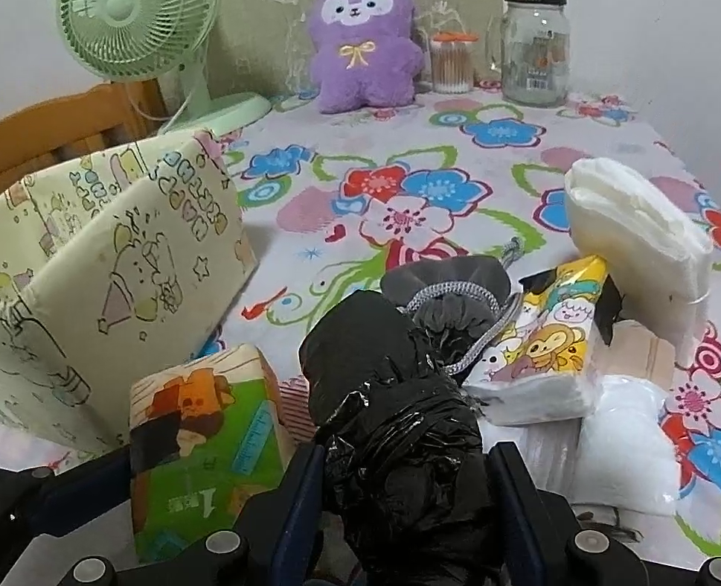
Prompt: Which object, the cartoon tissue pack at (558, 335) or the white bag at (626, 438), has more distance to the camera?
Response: The cartoon tissue pack.

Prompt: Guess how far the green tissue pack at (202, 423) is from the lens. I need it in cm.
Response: Approx. 13.7 centimeters.

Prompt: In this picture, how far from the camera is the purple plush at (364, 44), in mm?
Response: Approx. 497 millimeters.

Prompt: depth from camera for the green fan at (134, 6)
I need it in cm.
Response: Approx. 39.8 centimeters.

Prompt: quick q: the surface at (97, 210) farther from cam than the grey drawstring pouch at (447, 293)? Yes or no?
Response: Yes.

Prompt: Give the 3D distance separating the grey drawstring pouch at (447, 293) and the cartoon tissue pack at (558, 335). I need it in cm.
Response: Approx. 5.0 centimeters.

